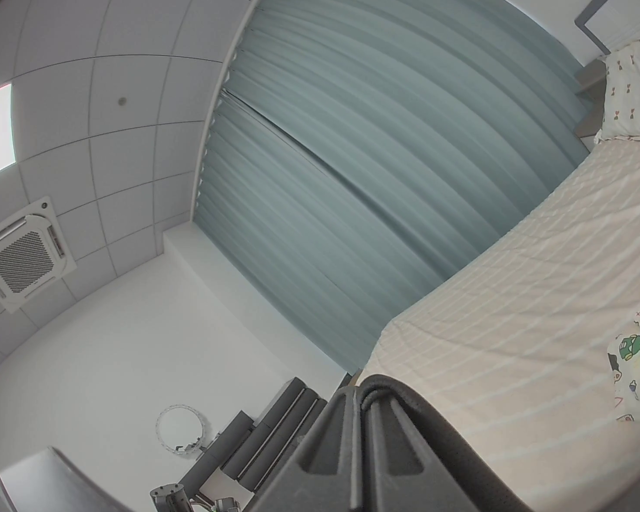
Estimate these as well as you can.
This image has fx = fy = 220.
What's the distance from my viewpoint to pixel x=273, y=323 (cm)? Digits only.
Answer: 255.2
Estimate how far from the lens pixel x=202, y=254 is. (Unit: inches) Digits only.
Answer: 106.3
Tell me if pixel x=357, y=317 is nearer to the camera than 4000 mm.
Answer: yep
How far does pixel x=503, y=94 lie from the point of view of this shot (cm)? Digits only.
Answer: 82.4
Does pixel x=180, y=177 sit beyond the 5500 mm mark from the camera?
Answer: nope
